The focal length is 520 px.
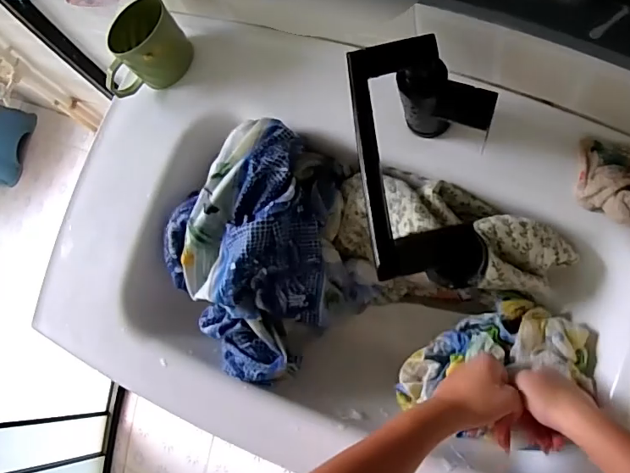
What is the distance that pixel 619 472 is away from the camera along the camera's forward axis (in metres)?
0.34

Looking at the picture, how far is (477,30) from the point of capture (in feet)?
1.59

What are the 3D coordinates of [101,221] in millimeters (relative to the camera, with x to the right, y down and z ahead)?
(-288, -25, 647)

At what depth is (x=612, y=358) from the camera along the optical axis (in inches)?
18.85

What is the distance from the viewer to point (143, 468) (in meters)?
1.50

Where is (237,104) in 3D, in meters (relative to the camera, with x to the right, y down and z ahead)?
(-0.105, -0.161, 0.637)

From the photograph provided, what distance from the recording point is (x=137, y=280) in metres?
0.63

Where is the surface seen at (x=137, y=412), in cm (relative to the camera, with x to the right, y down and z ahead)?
(-61.3, 52.1, 155.4)

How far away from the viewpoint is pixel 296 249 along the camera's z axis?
1.868 feet

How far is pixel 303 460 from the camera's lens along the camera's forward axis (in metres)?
0.53

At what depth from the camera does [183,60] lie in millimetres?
661

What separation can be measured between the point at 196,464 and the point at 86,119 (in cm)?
108.8

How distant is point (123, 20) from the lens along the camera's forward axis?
0.62 metres
